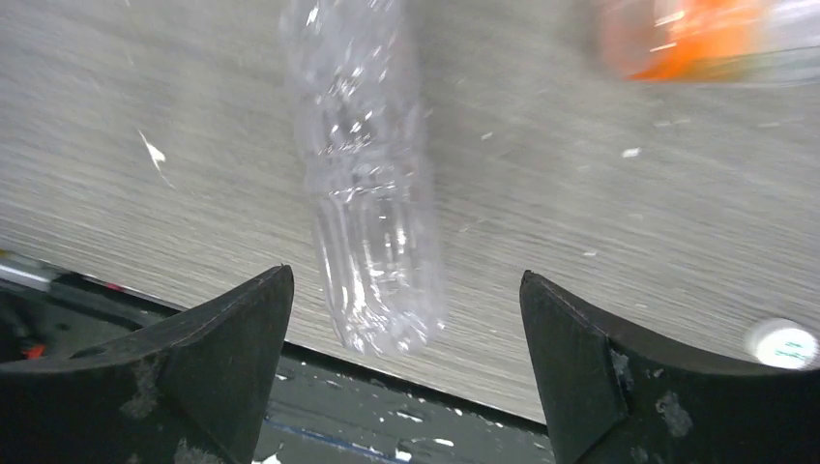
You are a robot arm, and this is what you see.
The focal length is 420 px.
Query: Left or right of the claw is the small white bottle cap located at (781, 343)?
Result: Right.
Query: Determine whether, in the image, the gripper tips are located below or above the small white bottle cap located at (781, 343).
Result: Above.
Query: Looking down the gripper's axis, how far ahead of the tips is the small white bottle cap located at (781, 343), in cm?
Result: 2.6 cm.
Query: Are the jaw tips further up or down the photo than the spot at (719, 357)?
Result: Up.
